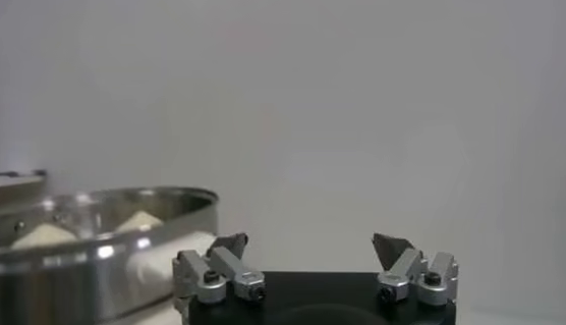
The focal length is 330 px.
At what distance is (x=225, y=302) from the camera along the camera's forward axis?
0.480ft

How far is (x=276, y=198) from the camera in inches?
25.74

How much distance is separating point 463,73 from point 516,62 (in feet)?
0.227

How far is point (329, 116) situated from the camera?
1.948 feet

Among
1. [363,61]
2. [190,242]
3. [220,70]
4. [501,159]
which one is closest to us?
[190,242]

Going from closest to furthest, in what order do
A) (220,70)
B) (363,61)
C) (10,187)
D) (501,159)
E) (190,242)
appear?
(190,242), (501,159), (363,61), (220,70), (10,187)

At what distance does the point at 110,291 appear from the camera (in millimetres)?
275

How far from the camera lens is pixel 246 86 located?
660mm

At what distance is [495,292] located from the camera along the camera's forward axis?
510 millimetres

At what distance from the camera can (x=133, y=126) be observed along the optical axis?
0.797m

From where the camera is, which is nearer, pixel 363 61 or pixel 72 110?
pixel 363 61

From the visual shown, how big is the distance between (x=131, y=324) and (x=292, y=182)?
0.392 m

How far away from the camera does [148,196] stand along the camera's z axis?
1.699 feet

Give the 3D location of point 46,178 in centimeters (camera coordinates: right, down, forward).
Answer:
(-66.3, 4.6, 95.2)

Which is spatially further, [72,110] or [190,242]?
[72,110]

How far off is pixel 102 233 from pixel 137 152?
0.322m

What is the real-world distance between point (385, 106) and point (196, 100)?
15.41 inches

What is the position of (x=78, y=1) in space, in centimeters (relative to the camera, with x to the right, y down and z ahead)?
(-50.5, -39.8, 83.6)

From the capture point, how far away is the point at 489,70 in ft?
1.569

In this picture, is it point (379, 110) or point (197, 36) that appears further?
point (197, 36)

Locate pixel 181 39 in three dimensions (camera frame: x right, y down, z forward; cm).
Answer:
(-21.6, -26.4, 71.8)

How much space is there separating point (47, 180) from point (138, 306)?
85.5 centimetres

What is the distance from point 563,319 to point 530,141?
10.59 inches
